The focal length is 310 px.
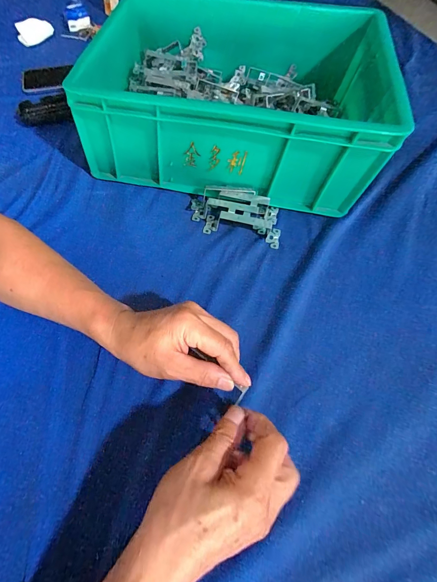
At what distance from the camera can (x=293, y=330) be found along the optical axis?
394mm

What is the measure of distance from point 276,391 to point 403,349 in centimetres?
16.3

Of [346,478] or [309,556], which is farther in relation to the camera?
[346,478]

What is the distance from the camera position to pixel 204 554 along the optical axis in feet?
0.725

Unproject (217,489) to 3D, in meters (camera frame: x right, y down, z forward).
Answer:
(-0.006, 0.137, 0.232)

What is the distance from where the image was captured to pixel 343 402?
365 mm

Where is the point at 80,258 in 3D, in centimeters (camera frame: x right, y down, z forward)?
(-19.7, -4.9, 40.0)

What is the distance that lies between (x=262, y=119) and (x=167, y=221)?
18.3cm

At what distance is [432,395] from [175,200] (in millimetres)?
386

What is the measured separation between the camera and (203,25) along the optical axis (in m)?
0.496

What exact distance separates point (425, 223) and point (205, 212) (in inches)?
12.54

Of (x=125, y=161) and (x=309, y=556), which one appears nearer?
(x=309, y=556)

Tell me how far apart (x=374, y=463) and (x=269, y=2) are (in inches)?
24.51

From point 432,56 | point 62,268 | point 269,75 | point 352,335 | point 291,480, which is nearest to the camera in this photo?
point 291,480

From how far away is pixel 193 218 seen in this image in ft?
1.459

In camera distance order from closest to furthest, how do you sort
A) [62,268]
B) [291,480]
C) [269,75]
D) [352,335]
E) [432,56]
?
[291,480], [62,268], [352,335], [269,75], [432,56]

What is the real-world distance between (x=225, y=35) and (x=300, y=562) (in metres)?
0.708

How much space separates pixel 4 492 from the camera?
0.296 m

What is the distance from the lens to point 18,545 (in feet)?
0.894

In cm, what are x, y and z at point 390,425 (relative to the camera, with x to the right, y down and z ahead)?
(16.4, 13.1, 36.0)

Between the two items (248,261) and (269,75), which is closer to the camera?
(248,261)

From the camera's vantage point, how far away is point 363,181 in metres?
0.429

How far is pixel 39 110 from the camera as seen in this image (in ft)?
1.564
